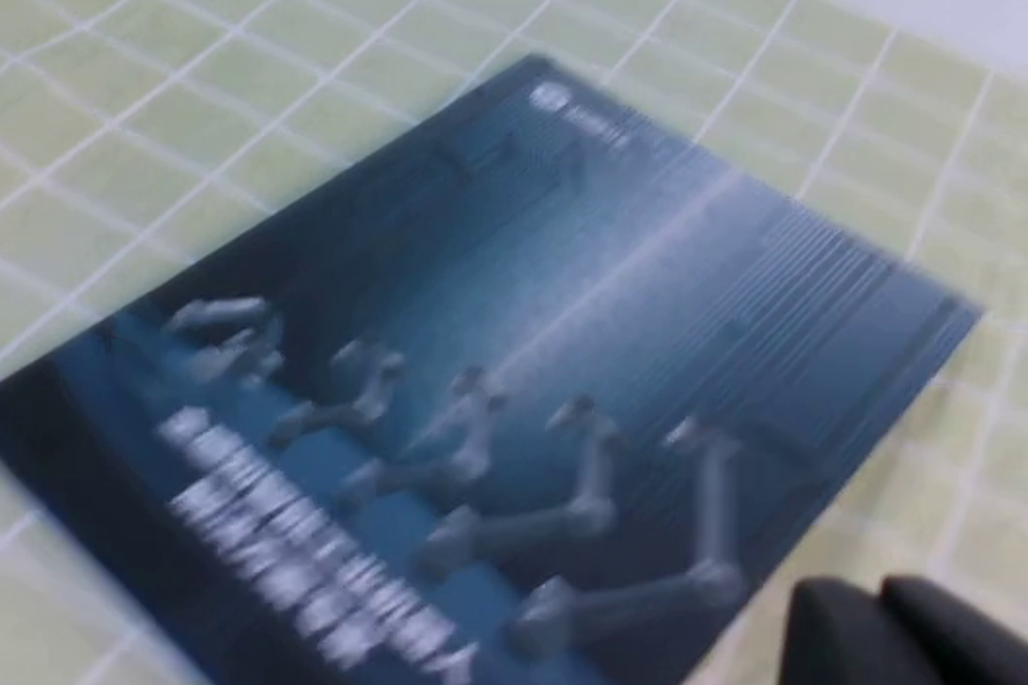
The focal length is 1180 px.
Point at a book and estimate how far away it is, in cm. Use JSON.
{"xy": [450, 458], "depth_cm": 36.7}
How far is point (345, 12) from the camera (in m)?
0.508
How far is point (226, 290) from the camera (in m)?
0.401
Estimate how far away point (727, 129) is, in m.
0.491
